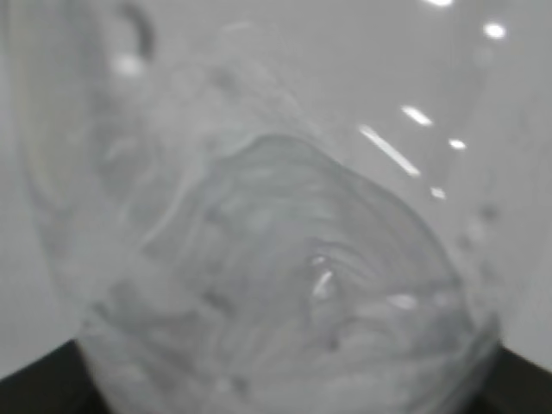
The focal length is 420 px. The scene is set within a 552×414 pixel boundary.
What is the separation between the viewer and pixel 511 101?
0.35 meters

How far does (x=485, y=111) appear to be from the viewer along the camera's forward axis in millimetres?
345

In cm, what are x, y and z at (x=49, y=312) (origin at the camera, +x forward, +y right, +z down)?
(30.5, -16.3, 8.7)

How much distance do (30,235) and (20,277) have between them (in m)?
0.03

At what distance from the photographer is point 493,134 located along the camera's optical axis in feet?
1.12

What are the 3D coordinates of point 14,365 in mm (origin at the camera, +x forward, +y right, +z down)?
(273, -169, 112)

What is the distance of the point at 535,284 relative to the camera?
333mm

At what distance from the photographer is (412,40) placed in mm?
334

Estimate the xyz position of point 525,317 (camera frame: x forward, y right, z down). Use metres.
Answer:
(0.331, 0.192, 0.099)

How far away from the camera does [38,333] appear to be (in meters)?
0.29

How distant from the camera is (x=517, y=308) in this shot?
1.079 ft

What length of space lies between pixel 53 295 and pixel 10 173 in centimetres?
10.1

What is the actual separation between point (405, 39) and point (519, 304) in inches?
8.80

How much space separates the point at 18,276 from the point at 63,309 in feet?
0.13

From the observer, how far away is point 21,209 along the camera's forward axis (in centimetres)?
32.7

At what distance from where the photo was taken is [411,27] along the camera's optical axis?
0.33 metres

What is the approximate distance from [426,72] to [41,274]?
332 millimetres

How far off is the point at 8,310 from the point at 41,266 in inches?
1.55
